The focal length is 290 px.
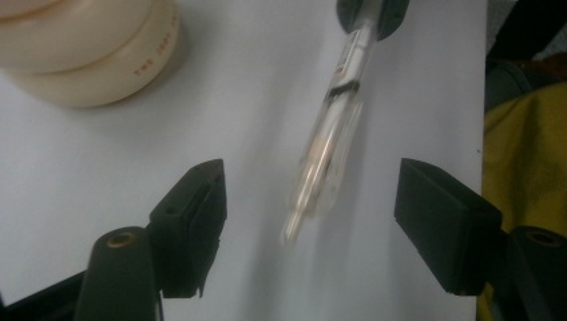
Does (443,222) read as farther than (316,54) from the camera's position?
No

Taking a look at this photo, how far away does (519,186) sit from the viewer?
8.60 inches

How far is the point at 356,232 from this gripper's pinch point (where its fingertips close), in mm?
54

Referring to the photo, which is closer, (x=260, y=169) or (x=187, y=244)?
(x=187, y=244)

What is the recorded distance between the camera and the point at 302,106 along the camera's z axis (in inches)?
6.84

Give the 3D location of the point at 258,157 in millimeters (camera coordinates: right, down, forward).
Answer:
(-14, -2, 164)

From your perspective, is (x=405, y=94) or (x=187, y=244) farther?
(x=405, y=94)

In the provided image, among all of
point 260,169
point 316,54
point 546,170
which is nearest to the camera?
point 260,169

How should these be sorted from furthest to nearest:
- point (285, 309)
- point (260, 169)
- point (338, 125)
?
point (260, 169), point (285, 309), point (338, 125)

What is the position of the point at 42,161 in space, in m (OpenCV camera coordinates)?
(-0.137, 0.000, 0.163)

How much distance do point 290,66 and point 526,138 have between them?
204mm

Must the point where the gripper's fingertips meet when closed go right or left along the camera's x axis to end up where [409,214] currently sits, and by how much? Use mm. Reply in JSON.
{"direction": "right", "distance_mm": 31}

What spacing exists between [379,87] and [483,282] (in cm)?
13.0

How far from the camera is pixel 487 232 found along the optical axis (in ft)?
0.222

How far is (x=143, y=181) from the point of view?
15.9 centimetres

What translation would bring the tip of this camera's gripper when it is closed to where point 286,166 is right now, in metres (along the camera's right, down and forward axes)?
(-0.008, -0.004, 0.048)

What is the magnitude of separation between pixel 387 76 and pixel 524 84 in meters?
0.192

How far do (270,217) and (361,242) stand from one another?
48 millimetres

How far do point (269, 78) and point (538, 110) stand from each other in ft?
0.751

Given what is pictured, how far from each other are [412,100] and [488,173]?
4.53 inches

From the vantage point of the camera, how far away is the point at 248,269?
0.144 meters

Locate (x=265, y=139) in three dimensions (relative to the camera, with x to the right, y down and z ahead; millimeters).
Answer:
(-10, -12, 167)

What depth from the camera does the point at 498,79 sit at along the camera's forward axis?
283 mm

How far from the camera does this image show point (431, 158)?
0.162 m

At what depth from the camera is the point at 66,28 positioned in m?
0.120

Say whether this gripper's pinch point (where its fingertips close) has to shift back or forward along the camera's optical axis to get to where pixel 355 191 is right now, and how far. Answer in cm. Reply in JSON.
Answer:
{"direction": "forward", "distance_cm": 4.3}

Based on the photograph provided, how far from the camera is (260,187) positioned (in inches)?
6.22
